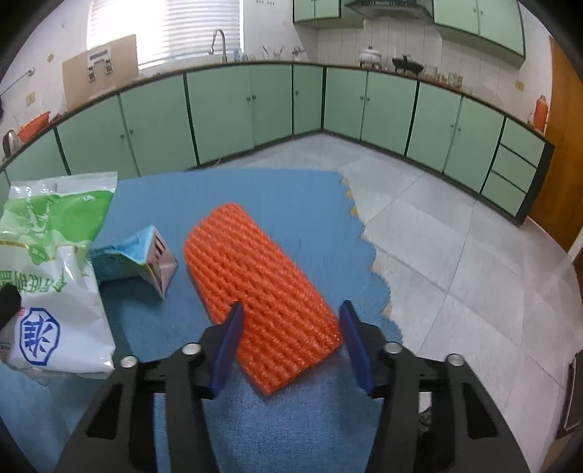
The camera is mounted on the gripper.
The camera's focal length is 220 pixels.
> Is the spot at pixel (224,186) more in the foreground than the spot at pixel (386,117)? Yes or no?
yes
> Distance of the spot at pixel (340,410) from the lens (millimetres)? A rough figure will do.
96 millimetres
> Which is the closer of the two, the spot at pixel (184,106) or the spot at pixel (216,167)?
the spot at pixel (184,106)
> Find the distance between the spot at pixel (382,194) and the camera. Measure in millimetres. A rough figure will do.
1235 millimetres
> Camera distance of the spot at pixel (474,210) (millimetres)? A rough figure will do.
1180 millimetres
